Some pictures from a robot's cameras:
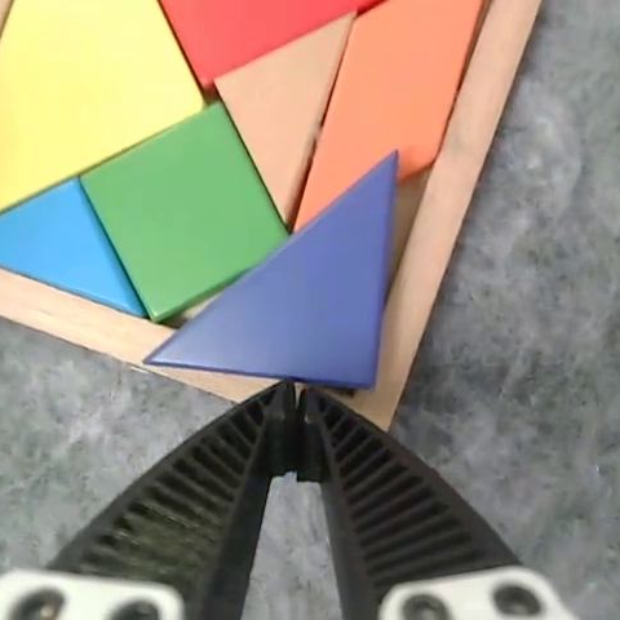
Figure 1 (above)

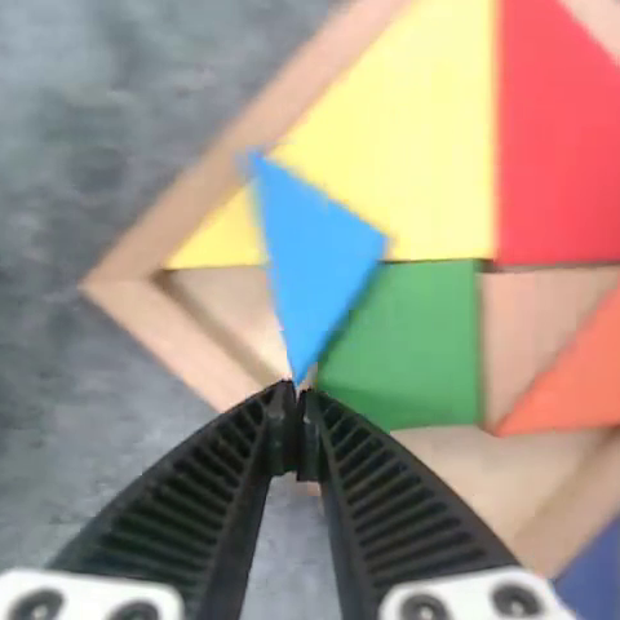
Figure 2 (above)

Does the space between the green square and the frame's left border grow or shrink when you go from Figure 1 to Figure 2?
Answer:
Grow
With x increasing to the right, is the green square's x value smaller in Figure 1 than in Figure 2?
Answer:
Yes
